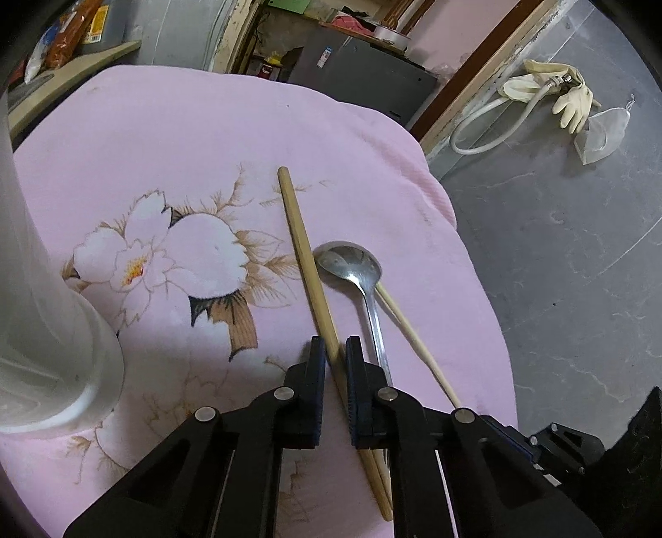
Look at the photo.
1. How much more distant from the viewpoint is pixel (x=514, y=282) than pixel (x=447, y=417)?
53.4 centimetres
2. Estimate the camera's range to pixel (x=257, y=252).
13.5 centimetres
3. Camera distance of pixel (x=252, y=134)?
18.0 centimetres
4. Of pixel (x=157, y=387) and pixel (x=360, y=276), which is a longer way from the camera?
pixel (x=360, y=276)
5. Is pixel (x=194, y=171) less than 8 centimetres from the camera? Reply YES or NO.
NO
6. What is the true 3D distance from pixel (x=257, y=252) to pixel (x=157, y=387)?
8.7 centimetres
